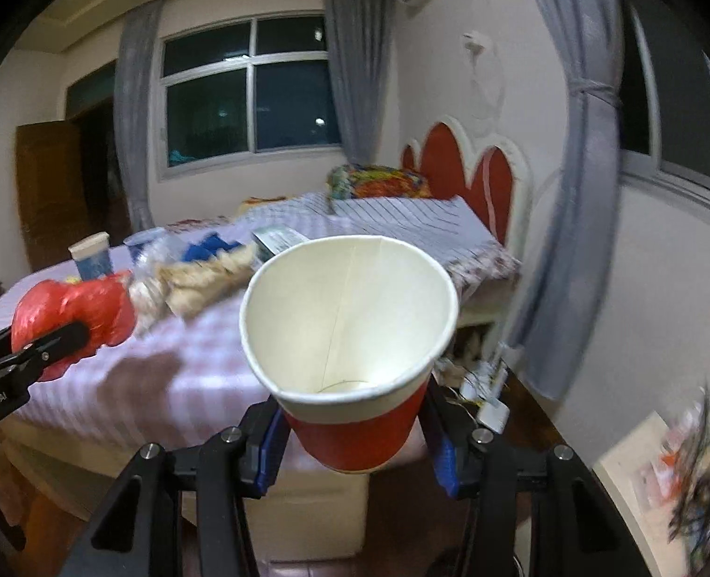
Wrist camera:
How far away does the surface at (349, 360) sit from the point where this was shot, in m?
0.12 m or so.
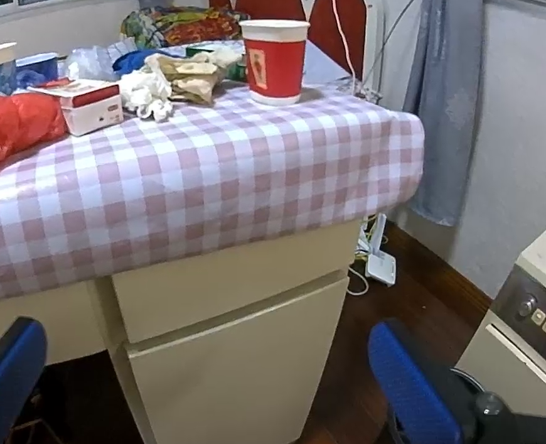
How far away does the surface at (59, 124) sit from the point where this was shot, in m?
0.28 m or so.
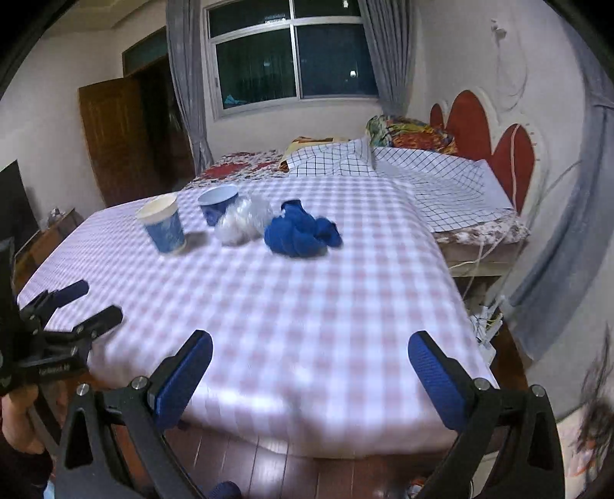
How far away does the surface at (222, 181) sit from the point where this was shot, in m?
1.38 m or so.
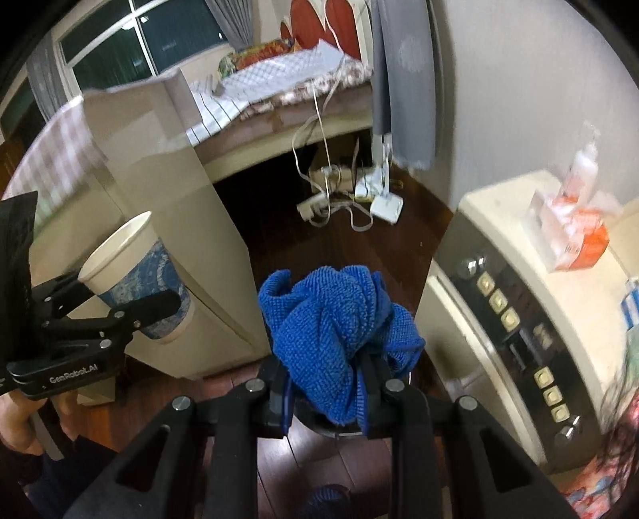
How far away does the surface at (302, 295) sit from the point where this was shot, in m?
0.11 m or so.
